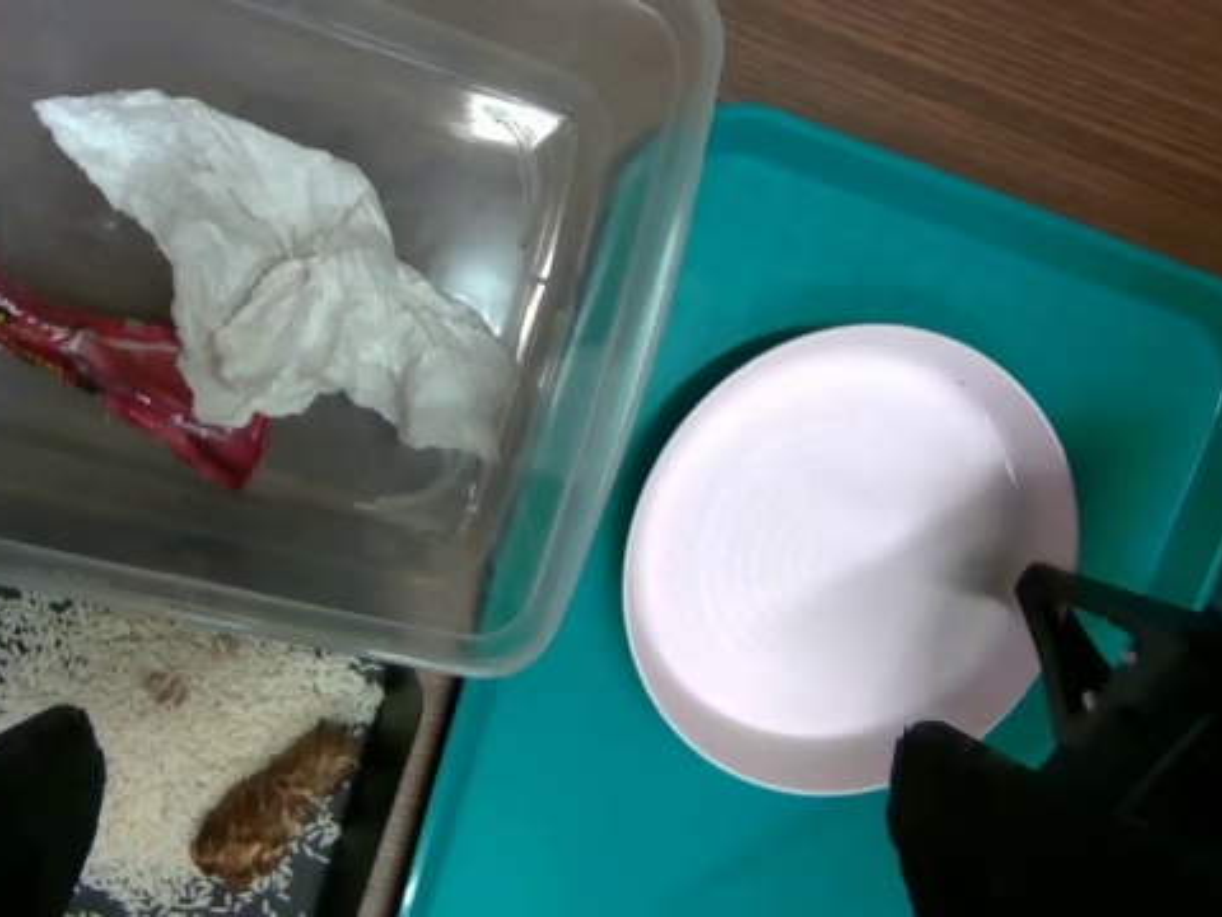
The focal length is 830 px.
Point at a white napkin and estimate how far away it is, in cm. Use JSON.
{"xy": [311, 319], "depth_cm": 26.6}
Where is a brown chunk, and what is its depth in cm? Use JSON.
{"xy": [255, 818], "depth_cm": 30.2}
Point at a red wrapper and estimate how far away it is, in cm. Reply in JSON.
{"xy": [108, 355], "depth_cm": 25.3}
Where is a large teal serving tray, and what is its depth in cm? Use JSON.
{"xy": [589, 824], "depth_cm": 34.5}
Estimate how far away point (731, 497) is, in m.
0.33
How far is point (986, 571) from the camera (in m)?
0.35
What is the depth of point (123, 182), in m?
0.26
